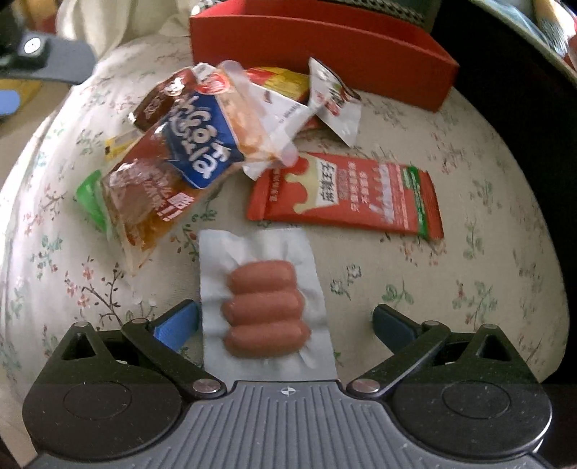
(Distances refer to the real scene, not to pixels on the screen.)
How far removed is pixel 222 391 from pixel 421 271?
6.73 inches

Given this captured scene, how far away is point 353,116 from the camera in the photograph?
221 millimetres

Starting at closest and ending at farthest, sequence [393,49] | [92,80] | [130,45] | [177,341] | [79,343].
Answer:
[79,343]
[177,341]
[393,49]
[92,80]
[130,45]

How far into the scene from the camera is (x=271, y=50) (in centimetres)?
22.9

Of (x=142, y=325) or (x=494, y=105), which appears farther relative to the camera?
(x=494, y=105)

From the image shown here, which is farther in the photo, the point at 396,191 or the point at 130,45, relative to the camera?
the point at 130,45

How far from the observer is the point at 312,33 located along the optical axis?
205 millimetres

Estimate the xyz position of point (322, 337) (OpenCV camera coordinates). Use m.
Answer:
(0.018, 0.050, 0.138)

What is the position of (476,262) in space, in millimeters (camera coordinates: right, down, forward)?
(164, 16, 193)

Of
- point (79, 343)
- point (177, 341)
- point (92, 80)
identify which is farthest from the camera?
point (92, 80)

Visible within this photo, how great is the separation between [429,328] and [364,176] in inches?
5.06

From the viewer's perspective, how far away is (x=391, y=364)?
65 mm

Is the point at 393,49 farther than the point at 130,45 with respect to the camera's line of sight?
No

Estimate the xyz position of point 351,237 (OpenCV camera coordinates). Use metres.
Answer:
(0.044, -0.004, 0.184)

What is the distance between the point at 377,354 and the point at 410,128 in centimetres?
22.9

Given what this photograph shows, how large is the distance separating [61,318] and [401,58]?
387 mm

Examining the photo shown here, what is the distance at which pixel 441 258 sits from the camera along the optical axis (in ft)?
0.62

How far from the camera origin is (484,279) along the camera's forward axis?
0.615 feet

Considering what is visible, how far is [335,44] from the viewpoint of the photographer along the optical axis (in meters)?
0.21

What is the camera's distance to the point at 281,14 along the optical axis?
0.31 m

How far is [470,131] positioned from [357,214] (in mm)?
237

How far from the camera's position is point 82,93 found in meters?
0.26

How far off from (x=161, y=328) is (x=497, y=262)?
0.26 meters
